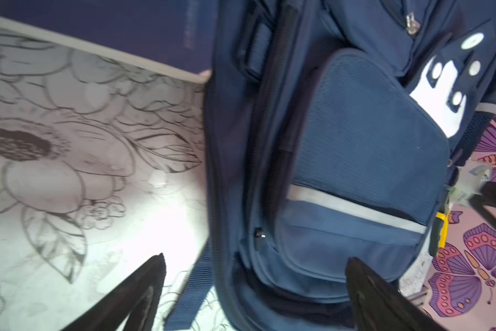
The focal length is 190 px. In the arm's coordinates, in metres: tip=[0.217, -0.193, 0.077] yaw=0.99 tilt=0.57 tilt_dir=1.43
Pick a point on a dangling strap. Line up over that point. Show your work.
Dangling strap: at (191, 289)
Spot straight below the gripper: (226, 232)
Error right in the picture: about -0.019 m
Error up in the picture: about -0.066 m
Picture right, in the arm's axes = (cos(yaw), sin(yaw)) = (cos(0.99), sin(0.99)) = (0.549, 0.836)
Picture up, in the arm's axes = (-sin(yaw), cos(yaw)) = (-0.836, 0.549)
Move = error right * picture right + error up * picture up = -0.019 * (0.549, 0.836) + (-0.066) * (-0.836, 0.549) = (0.045, -0.052) m
New position = tip + move = (0.217, -0.193) + (0.045, -0.052) = (0.262, -0.245) m
Length of the move = sqrt(0.045^2 + (-0.052)^2) = 0.069 m
Already lined up (within 0.02 m)? 0.069 >= 0.02, so no
